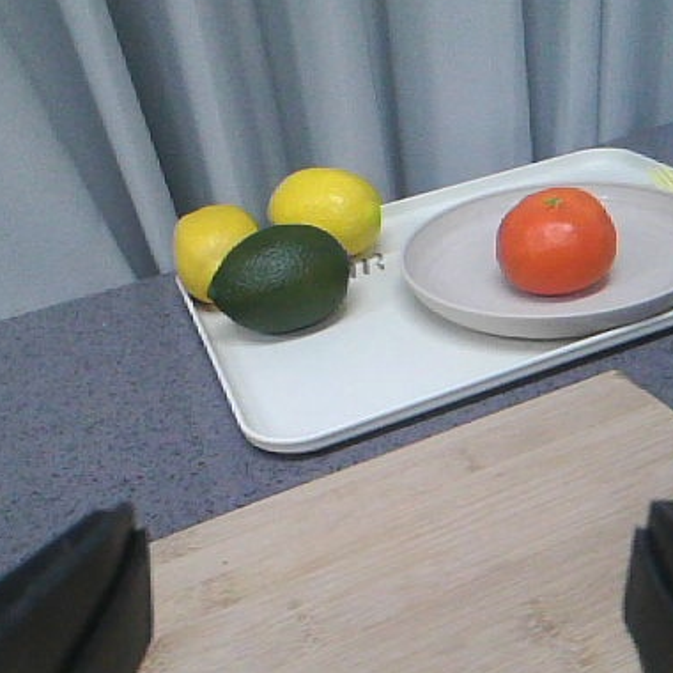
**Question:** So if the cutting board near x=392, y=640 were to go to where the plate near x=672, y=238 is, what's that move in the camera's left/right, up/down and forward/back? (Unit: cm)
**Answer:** right by 18.5 cm, then up by 18.0 cm, then forward by 26.3 cm

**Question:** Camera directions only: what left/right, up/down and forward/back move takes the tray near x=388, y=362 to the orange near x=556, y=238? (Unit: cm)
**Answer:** right by 9.6 cm, then up by 7.1 cm, then forward by 0.2 cm

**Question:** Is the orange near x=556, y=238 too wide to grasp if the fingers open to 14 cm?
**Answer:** no

